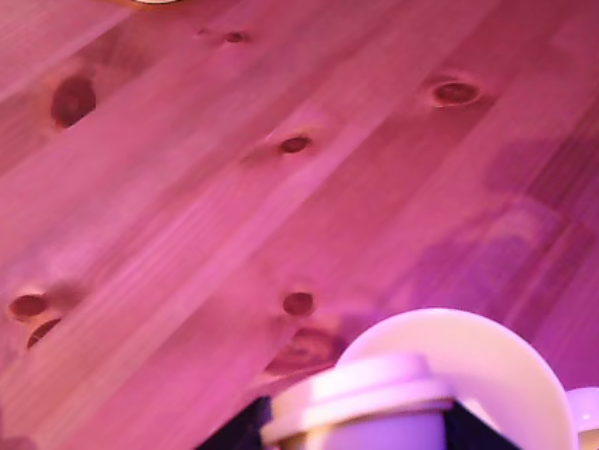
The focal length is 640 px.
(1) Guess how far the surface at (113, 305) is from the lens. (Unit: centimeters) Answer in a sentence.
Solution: The estimated depth of the surface at (113, 305) from the camera is 30.7 cm.
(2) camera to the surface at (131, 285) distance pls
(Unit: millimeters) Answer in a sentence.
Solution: The surface at (131, 285) is at a depth of 313 mm.
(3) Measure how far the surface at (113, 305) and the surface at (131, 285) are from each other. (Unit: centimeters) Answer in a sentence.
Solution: The surface at (113, 305) and the surface at (131, 285) sit about 1.3 cm from each other.
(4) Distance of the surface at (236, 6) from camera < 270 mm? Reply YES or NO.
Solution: NO
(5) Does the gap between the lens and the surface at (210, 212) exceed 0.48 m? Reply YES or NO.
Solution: NO
